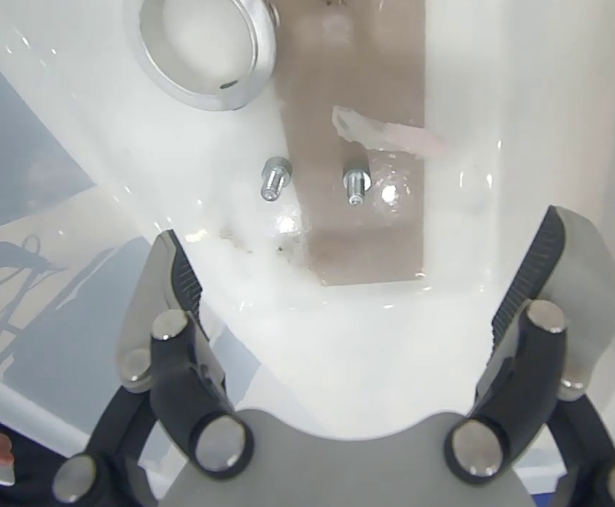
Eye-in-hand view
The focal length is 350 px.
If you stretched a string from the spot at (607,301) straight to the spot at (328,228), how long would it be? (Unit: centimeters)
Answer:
They're about 12.0 centimeters apart.
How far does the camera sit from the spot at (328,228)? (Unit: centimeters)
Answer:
17.8 centimeters, roughly.
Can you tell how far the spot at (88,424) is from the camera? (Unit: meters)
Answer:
It's about 0.144 meters away.
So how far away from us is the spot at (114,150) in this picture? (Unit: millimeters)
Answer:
155 millimeters from the camera.
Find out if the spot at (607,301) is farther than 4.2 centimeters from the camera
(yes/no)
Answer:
yes
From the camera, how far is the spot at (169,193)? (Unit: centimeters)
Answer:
17.0 centimeters from the camera.
